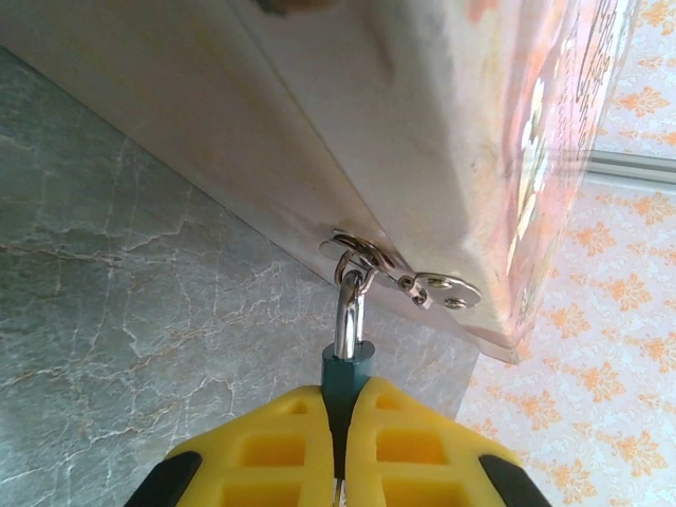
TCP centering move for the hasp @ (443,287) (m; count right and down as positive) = 0.021, -0.030
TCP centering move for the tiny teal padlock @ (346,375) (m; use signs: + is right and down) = 0.002, -0.013
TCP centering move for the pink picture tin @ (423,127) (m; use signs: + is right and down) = 0.009, -0.065
